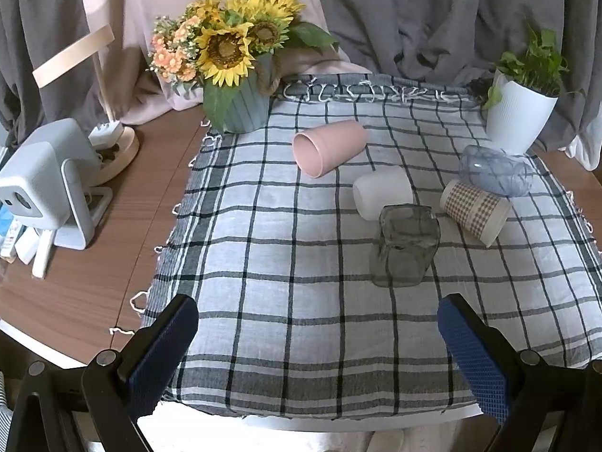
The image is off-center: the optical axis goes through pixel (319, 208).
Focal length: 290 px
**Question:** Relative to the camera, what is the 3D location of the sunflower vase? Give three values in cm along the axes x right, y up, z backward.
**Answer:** (-13.0, 20.3, -48.6)

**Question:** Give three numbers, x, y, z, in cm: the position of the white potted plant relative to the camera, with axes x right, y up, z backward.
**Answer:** (37.5, 18.7, -43.0)

